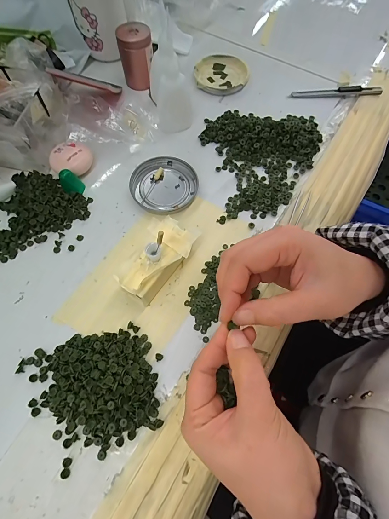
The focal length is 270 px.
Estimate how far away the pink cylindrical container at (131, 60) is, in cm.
37.6
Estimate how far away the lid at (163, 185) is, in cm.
32.6
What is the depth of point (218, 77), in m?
0.404
